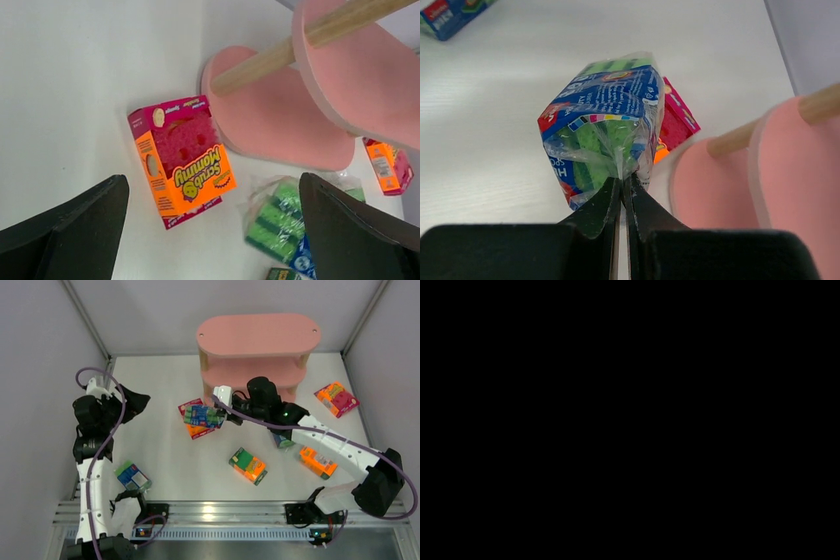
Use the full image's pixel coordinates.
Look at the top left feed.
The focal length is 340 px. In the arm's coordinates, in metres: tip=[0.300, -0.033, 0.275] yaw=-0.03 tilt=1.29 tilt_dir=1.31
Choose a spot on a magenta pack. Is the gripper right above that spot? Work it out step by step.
Magenta pack: pixel (184, 160)
Where the gripper would land: (56, 224)
Error right in the image ≈ 0.128 m
Error up in the image ≈ 0.082 m
Image right, in the arm's axes = (cos(yaw), sin(yaw)) = (cos(-0.03), sin(-0.03)) = (1.000, -0.030)
Image up, in the arm's axes = (-sin(yaw), cos(yaw)) = (0.030, 1.000)
Move = error right × image right + error up × image up = 0.128 × (1.000, -0.030) + 0.082 × (0.030, 1.000) = (0.130, 0.078) m
Goal = tip + move = (0.300, -0.033) + (0.130, 0.078) = (0.430, 0.045) m
Length of the move = √(0.130² + 0.078²) = 0.152 m
Lined up (within 0.02 m)? 0.152 ≥ 0.02, so no
